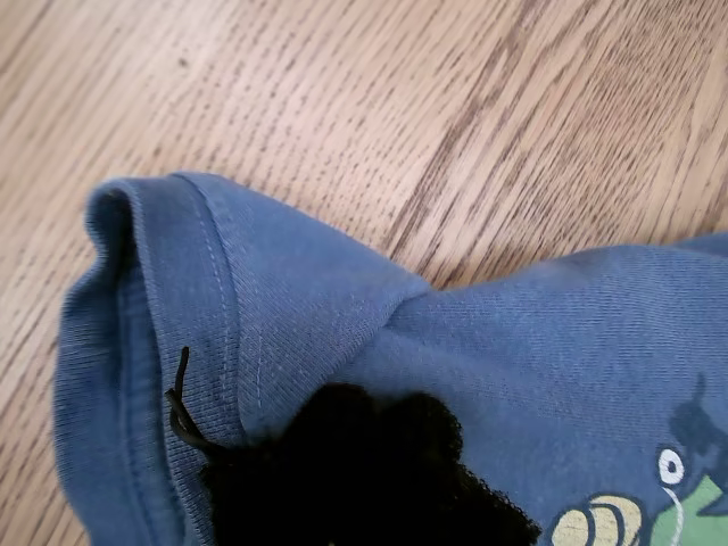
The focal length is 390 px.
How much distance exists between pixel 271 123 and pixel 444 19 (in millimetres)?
56

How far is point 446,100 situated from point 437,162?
0.056ft

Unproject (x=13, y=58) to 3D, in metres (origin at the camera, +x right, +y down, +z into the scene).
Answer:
(-0.084, -0.050, 0.093)

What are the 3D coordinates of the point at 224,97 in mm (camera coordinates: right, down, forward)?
(-35, -43, 99)

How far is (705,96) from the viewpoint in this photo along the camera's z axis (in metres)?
0.134

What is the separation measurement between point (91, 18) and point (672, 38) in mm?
171

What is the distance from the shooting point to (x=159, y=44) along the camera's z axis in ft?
0.316

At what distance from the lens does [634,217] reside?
13.0 centimetres

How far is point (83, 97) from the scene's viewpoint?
0.312 ft

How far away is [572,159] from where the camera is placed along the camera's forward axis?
0.401 feet

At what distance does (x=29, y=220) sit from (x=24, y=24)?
46 mm

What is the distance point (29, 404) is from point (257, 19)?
109mm

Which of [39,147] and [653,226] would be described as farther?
[653,226]

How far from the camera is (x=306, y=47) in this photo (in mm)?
102

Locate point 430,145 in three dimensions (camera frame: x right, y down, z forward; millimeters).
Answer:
(18, -34, 111)

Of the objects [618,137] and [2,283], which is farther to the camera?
[618,137]

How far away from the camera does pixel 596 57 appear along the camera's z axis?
122mm

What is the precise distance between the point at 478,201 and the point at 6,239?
0.121 meters

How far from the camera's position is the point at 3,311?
0.308 feet

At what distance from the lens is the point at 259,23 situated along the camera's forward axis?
0.100 meters

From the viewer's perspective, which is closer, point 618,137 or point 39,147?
point 39,147
